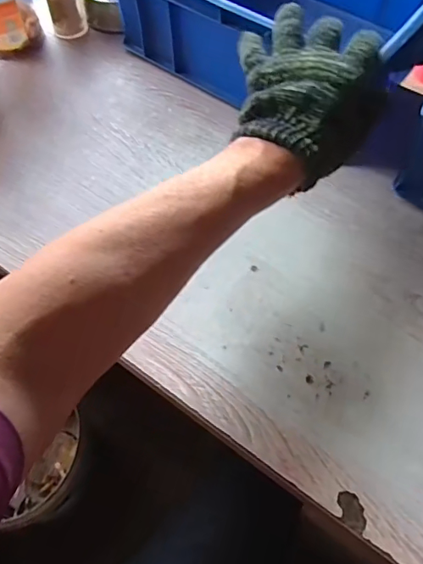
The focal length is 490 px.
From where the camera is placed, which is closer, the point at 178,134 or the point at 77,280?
the point at 77,280

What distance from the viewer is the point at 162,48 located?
0.572 m

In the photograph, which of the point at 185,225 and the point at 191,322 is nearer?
the point at 185,225

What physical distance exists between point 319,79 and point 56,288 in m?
0.254

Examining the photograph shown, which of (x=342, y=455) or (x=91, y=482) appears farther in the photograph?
(x=91, y=482)

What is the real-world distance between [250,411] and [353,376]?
0.300 ft

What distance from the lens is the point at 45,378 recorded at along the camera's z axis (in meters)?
0.263

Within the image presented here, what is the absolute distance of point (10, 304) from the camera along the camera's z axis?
0.833 ft

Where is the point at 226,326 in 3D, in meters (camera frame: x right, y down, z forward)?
(0.013, 0.038, 0.438)

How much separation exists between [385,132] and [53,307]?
477 mm

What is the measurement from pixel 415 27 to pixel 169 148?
0.272 m

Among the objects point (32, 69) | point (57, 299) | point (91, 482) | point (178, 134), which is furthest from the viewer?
point (91, 482)

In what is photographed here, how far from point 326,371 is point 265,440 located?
0.253 feet

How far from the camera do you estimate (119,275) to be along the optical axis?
28.8 cm

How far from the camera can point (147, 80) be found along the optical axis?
595 millimetres

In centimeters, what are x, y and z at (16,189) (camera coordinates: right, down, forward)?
(-20.6, -9.8, 51.2)

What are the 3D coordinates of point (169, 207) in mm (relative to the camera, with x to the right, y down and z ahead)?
(-27, -49, 318)

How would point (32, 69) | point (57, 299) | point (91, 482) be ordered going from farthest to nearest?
point (91, 482) > point (32, 69) > point (57, 299)

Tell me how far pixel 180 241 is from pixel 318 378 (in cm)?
18.3

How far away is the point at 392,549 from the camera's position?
0.357m

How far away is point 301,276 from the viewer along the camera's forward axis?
46.4 cm

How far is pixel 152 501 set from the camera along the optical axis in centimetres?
105.5

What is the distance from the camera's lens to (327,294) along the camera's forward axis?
1.493 ft
